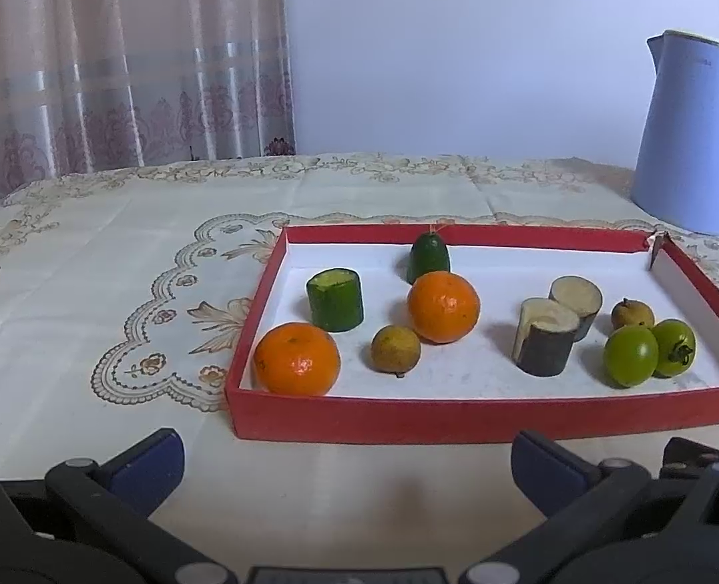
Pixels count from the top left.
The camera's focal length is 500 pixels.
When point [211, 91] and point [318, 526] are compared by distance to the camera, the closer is point [318, 526].
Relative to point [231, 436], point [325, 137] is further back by 1096 mm.
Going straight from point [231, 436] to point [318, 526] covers 68 mm.
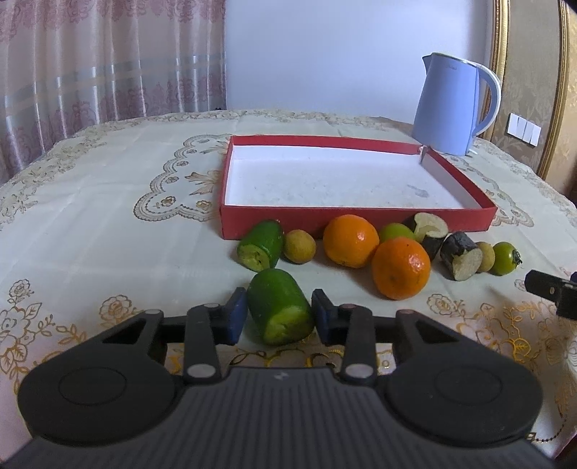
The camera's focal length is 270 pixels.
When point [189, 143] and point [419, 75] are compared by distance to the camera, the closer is point [189, 143].
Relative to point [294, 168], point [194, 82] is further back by 739 mm.
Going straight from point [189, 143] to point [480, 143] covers 839 mm.
